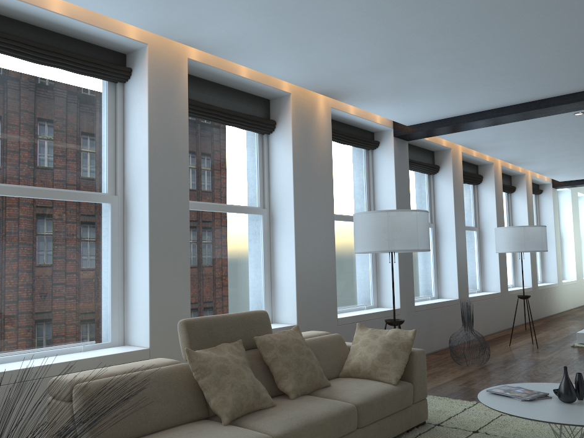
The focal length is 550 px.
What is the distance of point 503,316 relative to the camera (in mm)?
9857

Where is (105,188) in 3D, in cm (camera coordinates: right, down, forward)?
(-146, -24, 429)

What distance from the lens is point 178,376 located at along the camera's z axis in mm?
3207

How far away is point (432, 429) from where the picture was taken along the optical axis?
4.10 m

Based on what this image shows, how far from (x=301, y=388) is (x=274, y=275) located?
2.05 m

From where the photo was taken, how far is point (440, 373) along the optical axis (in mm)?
6212

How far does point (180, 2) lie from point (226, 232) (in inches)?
88.7

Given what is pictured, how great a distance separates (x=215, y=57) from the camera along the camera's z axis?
4.80 meters

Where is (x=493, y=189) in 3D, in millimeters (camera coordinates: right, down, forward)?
(3645, -533, 10024)

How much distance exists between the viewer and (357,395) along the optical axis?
3.69 meters

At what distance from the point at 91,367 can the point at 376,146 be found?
480 centimetres

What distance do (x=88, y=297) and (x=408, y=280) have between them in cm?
438

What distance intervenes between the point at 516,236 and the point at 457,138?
1.61m

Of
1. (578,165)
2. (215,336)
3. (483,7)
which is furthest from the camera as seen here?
(578,165)

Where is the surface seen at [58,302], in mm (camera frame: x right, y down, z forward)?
(-1669, 595, 3893)

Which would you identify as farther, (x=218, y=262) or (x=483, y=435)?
(x=218, y=262)

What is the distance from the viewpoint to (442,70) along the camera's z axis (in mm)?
5040

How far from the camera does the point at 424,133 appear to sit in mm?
7050

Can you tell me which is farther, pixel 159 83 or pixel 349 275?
pixel 349 275

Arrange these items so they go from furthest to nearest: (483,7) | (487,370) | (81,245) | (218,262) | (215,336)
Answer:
(487,370) → (218,262) → (81,245) → (483,7) → (215,336)

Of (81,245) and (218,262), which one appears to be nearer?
(81,245)

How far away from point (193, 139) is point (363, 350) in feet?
7.86

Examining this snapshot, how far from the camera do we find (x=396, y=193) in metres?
7.16
